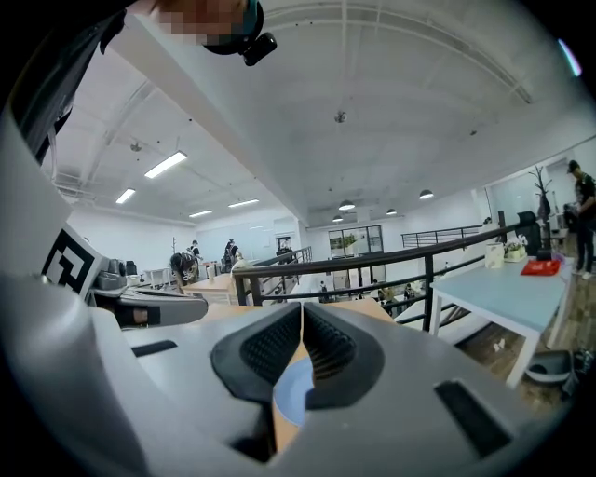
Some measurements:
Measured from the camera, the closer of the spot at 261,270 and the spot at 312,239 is the spot at 261,270.
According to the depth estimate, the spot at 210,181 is 4.0 meters from the camera.
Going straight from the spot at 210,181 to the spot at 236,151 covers 3.7 meters.
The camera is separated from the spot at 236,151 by 1.2 meters.
